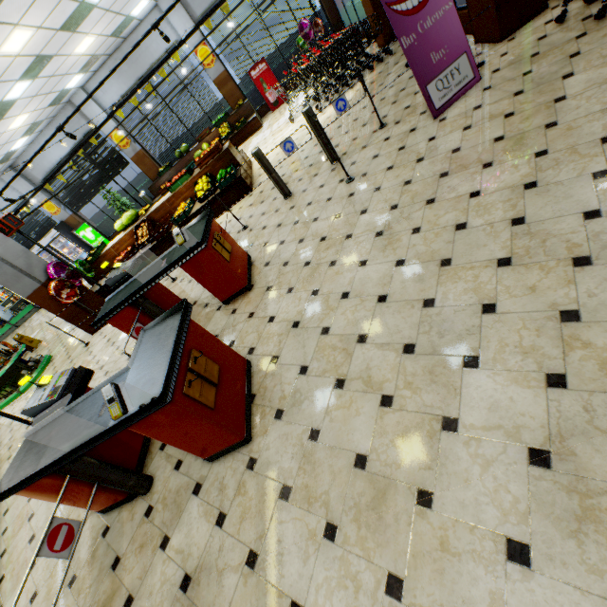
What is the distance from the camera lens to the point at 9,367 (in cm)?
805

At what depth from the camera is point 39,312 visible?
16.8 m

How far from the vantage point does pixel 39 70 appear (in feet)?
27.7

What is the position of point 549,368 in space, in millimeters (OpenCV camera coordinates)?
(1418, 374, 1748)

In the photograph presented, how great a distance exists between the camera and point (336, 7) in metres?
11.6

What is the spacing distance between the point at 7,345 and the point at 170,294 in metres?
6.53

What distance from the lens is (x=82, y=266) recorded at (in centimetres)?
738

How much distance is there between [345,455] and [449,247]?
1.98m

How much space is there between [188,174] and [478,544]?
882 cm

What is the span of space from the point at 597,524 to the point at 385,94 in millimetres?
7207

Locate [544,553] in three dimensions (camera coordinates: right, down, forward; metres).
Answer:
(1.07, 1.10, 1.34)

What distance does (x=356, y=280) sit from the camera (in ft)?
10.5

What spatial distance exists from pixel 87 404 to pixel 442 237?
358 cm

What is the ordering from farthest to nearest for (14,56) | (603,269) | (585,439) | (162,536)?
(14,56)
(162,536)
(603,269)
(585,439)

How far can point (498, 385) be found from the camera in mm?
1844

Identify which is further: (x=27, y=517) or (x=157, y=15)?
(x=157, y=15)

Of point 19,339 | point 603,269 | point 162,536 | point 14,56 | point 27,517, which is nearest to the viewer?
point 603,269

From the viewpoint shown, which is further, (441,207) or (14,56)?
(14,56)

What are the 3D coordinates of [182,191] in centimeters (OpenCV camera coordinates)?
(-322, -300, 809)

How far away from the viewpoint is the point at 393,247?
318 centimetres

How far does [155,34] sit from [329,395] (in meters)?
15.5

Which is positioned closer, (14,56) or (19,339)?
(14,56)

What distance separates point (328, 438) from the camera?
2268 millimetres
